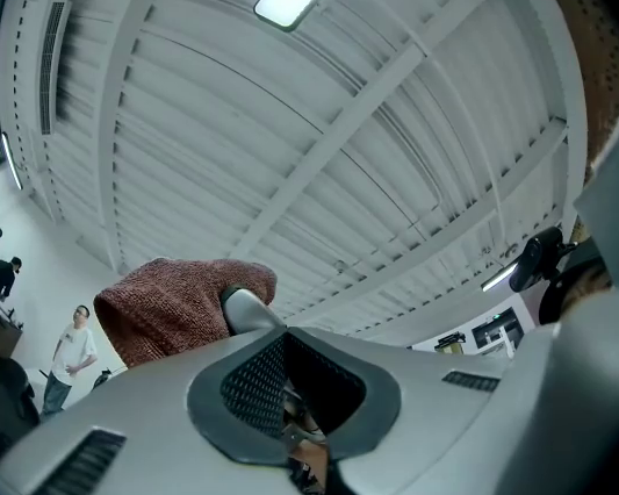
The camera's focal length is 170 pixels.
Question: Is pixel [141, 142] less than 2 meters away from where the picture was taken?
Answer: Yep.

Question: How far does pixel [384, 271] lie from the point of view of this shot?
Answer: ~1.98 meters.

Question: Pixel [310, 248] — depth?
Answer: ~1.77 meters.

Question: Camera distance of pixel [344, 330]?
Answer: ~3.52 meters.

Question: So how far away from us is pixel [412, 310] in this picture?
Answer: ~2.90 meters.

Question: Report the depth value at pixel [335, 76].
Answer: ~0.76 meters.

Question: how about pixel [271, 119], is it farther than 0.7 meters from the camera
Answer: Yep.

